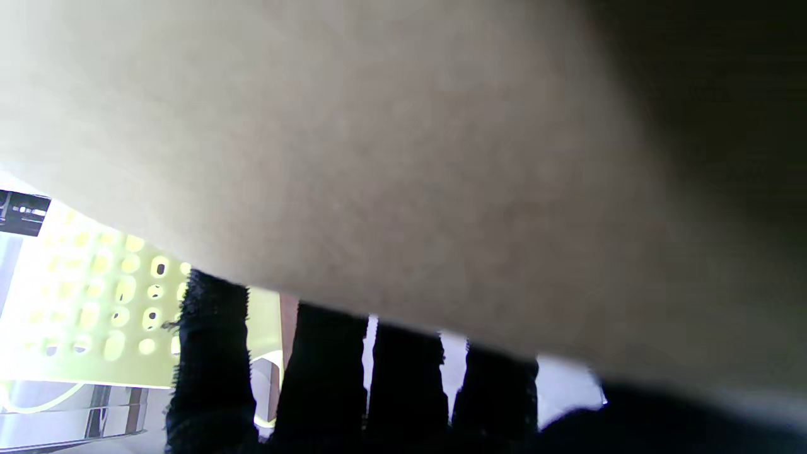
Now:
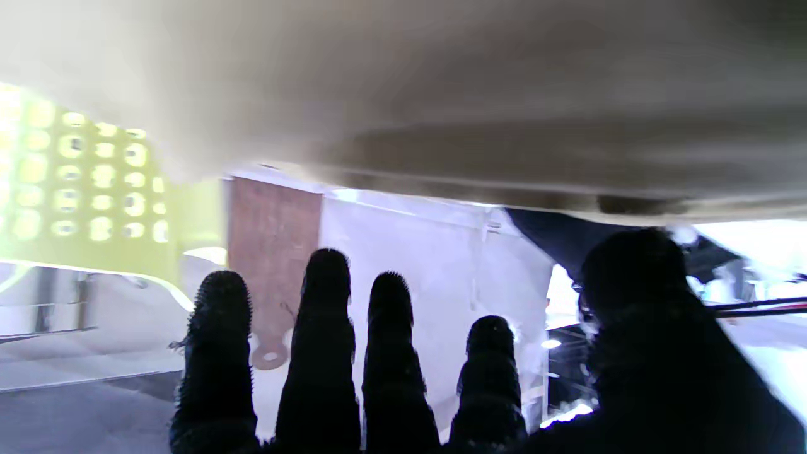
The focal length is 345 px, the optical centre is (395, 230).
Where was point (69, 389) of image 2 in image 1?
out of view
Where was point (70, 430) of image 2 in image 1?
out of view
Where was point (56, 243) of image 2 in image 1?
[140, 362]
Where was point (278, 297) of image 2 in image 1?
hidden
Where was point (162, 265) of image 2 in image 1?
hidden
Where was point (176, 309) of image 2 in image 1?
hidden
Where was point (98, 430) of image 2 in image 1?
out of view
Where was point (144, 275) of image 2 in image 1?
hidden
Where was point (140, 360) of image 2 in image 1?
out of view
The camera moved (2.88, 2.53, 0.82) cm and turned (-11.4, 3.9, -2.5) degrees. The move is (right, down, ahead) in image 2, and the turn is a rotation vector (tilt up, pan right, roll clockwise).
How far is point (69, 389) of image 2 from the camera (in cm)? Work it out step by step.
In image 1: out of view, so can't triangulate
Depth by eye: about 40.4 cm
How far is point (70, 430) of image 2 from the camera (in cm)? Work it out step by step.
In image 1: out of view, so can't triangulate
Depth by eye: about 40.3 cm
